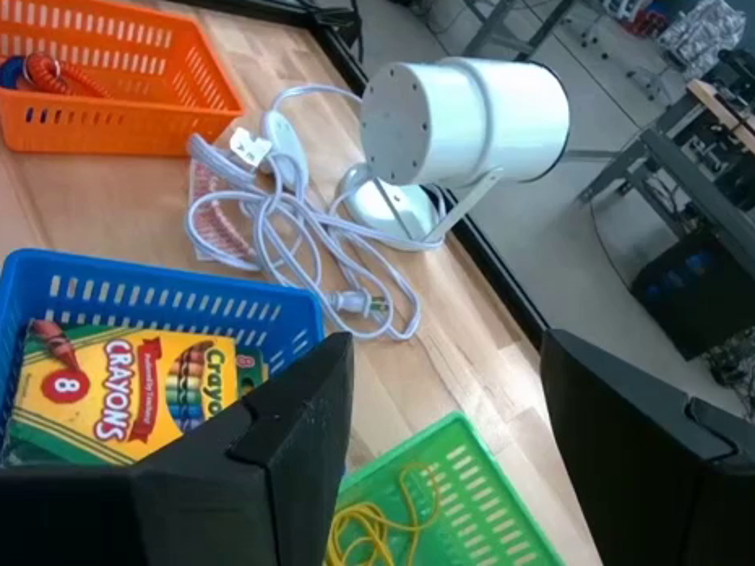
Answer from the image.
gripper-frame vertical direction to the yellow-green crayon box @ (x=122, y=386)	down
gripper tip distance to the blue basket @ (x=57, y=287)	229 mm
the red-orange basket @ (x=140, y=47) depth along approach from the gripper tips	348 mm
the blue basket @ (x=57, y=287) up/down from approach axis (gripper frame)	40 mm down
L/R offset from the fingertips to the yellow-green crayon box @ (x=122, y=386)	146 mm left
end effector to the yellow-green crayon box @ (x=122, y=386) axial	116 mm
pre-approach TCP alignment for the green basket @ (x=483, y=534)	32 mm right, 206 mm down
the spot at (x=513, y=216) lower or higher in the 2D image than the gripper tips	higher
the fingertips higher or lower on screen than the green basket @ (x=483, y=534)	higher
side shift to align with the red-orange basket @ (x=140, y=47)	222 mm left
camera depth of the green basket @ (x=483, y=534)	320 mm
